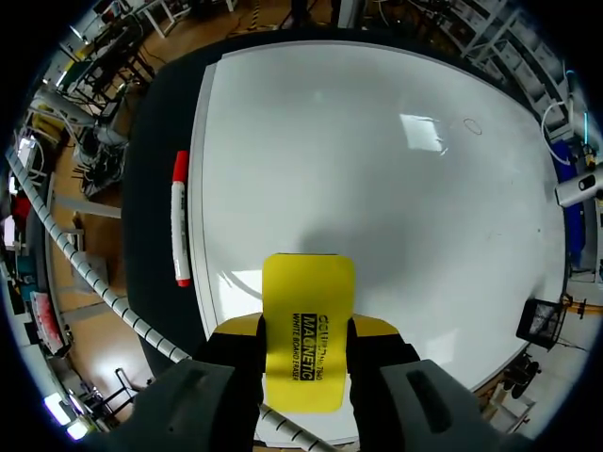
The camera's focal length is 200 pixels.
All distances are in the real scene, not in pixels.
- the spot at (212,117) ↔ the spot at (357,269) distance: 0.226 m
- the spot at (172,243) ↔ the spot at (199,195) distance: 0.056 m
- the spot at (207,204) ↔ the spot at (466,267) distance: 0.289 m
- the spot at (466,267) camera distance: 0.171 m
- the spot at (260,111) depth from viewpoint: 0.183 m
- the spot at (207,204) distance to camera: 0.175 m
